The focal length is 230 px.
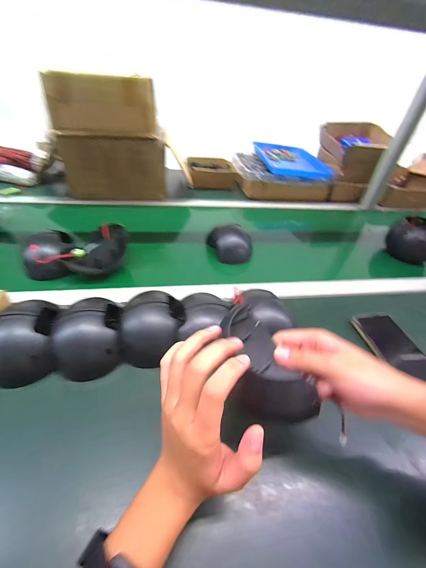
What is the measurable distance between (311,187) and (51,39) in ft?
4.805

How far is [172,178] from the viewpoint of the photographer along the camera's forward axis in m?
0.871

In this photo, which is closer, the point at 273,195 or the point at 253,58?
the point at 273,195

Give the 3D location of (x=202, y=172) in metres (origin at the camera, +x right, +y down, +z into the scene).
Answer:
(-0.037, -0.408, 0.859)

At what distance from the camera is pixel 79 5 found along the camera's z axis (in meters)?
1.042

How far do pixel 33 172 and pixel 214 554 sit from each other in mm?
1038

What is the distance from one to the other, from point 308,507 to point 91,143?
2.896 ft

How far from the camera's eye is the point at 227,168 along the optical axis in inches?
38.50

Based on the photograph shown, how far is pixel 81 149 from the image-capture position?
0.671 m

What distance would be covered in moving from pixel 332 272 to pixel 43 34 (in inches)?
70.85

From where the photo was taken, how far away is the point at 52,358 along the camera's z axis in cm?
31.4

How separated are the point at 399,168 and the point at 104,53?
5.122 feet

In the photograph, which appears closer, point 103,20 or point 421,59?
point 421,59

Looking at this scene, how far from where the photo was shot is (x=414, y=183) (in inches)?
39.97

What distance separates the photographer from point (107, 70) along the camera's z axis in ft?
4.053

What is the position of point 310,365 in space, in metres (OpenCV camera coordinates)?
(0.087, 0.072, 0.208)

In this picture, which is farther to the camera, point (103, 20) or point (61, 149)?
point (103, 20)

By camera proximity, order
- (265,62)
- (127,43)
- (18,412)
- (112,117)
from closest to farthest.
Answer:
(18,412) → (112,117) → (265,62) → (127,43)

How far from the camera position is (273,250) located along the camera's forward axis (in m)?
1.143

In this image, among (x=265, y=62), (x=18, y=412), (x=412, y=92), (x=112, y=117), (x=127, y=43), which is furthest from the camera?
(x=127, y=43)

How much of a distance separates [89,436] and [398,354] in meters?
0.772

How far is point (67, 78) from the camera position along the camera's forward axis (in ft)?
1.904

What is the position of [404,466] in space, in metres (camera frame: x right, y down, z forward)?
(0.226, 0.215, 0.275)
